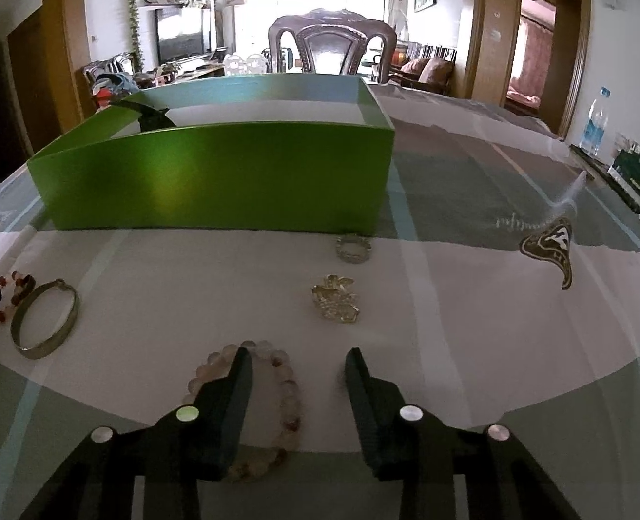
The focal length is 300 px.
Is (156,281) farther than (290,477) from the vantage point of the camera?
Yes

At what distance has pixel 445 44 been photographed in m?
2.172

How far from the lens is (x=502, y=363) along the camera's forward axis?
0.130m

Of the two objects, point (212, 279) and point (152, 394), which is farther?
point (212, 279)

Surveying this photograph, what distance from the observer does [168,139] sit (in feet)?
0.483

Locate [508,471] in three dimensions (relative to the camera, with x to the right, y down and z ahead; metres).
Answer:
(0.046, 0.048, 0.047)

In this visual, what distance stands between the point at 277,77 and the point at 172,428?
1.131 feet

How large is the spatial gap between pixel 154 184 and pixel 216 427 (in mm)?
159

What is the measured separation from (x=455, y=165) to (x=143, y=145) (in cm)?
30.4

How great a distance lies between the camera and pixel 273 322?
144mm

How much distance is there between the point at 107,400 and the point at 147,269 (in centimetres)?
8.7

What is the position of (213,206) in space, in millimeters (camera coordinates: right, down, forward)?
(-67, -35, 181)

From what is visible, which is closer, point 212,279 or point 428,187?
point 212,279

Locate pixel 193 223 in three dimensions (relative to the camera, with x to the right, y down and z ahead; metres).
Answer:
(-0.085, -0.026, 0.191)

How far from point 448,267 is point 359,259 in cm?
5.8

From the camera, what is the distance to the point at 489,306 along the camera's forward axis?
15.8cm

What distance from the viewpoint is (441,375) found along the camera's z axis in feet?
0.413

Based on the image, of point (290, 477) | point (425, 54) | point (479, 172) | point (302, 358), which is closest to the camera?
point (290, 477)

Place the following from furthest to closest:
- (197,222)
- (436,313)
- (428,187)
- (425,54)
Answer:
(425,54), (428,187), (197,222), (436,313)

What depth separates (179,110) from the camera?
0.312 meters

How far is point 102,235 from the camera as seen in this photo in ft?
0.621

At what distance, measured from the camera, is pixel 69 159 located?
0.148 m

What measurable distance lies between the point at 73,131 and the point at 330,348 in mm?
295
